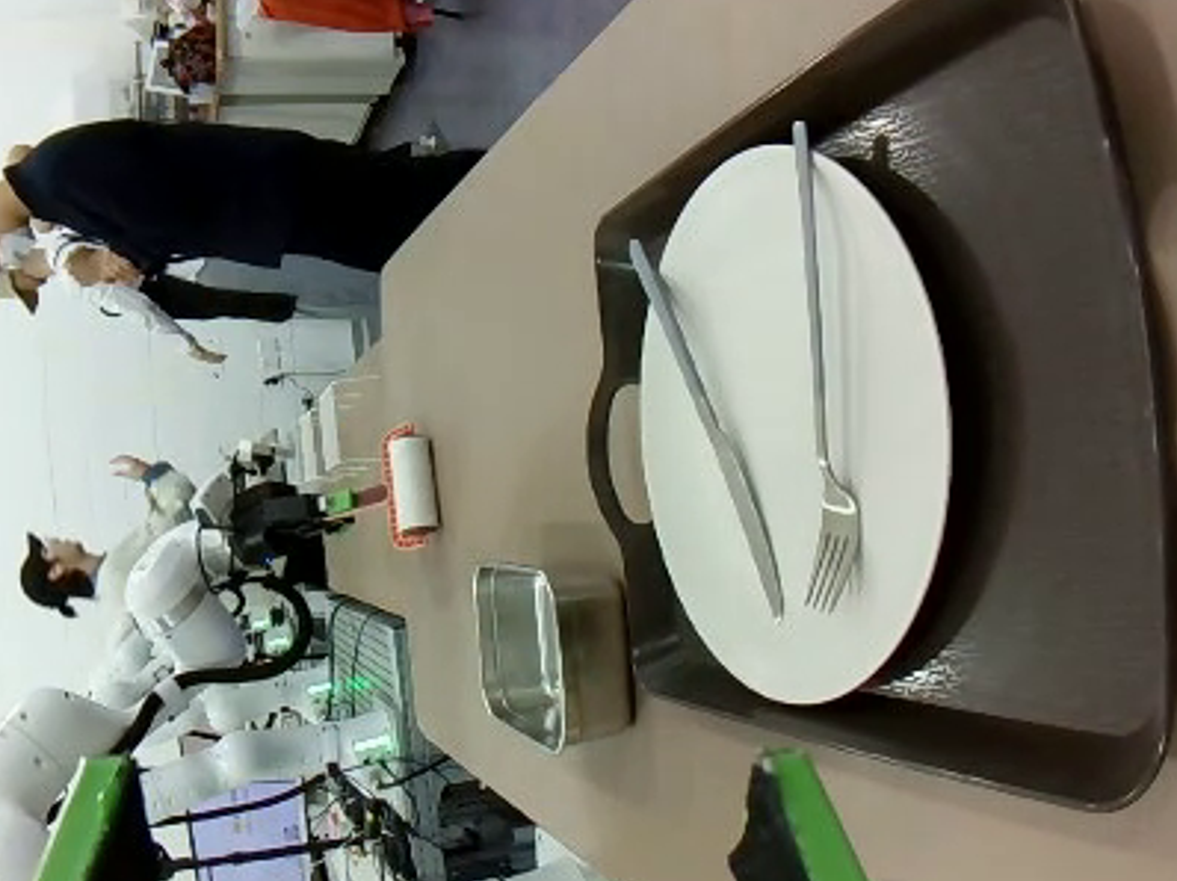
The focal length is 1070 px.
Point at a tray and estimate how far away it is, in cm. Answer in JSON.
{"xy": [959, 104], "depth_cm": 36.8}
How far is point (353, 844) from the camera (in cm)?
271.0
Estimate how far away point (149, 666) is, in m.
1.296
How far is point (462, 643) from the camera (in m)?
1.115
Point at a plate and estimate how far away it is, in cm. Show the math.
Pixel: (731, 261)
Edges: (796, 193), (796, 702)
Span in pixels = 702 - 193 = 509 px
Real span ~ 23.5 cm
Depth = focal length * real span / span in pixels = 1070 * 23.5 / 509 = 49.4 cm
